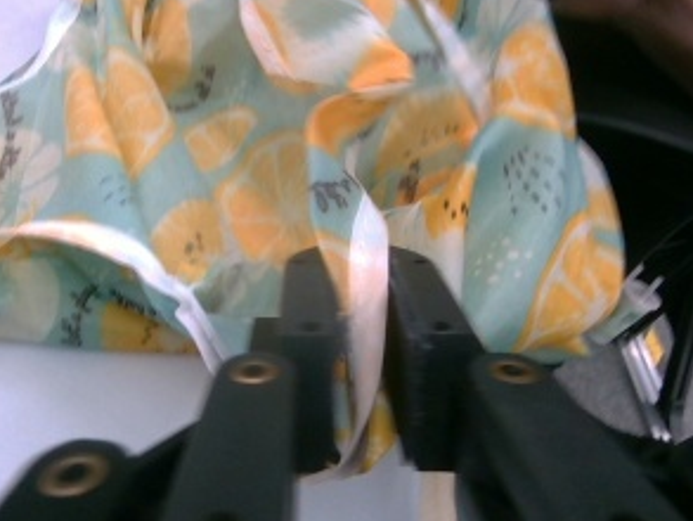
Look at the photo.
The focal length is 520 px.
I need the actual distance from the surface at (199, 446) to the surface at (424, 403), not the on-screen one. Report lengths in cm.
~3.7 centimeters
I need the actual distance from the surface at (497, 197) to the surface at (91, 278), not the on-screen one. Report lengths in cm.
~10.8 centimeters
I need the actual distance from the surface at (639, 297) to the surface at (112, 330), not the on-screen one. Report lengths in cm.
~133.4 centimeters
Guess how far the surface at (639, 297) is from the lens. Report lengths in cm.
~125.0 centimeters
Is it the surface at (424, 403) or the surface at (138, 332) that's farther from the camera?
the surface at (138, 332)
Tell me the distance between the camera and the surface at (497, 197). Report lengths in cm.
~12.9 centimeters
